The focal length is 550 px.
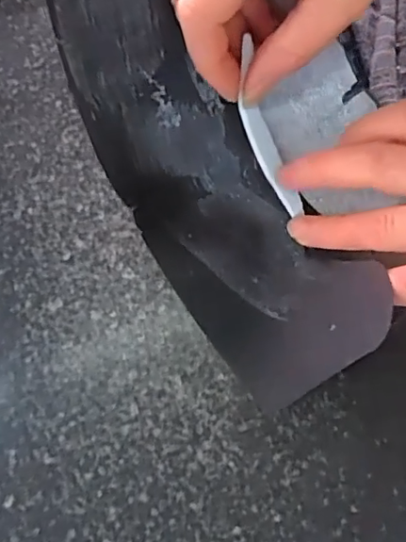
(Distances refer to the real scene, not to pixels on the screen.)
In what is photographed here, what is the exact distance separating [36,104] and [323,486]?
8.46 inches

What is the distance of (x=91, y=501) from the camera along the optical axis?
249 mm

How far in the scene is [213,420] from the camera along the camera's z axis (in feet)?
0.80

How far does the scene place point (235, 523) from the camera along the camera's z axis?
0.789 feet

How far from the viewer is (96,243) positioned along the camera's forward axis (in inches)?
10.20

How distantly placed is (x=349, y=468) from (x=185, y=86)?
17.7 cm

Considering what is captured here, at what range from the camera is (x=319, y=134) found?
0.810 feet

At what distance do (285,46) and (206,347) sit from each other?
13.0cm

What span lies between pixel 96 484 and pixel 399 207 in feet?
0.55

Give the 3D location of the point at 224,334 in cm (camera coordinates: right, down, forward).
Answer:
(1.1, 2.6, 25.1)

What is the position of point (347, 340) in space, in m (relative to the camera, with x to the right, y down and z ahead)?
(0.056, 0.025, 0.213)

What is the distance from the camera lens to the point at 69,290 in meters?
0.26

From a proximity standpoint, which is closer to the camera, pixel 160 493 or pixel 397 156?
pixel 397 156

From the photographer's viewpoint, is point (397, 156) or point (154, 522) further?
point (154, 522)

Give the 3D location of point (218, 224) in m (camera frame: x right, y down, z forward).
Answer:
(0.008, -0.022, 0.248)

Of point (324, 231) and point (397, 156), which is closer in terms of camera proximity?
point (397, 156)

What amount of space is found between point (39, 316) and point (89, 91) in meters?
0.10

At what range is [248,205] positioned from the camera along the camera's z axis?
249 mm

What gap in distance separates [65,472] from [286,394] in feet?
0.32

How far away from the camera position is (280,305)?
0.24m

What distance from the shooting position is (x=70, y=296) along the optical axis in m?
0.26
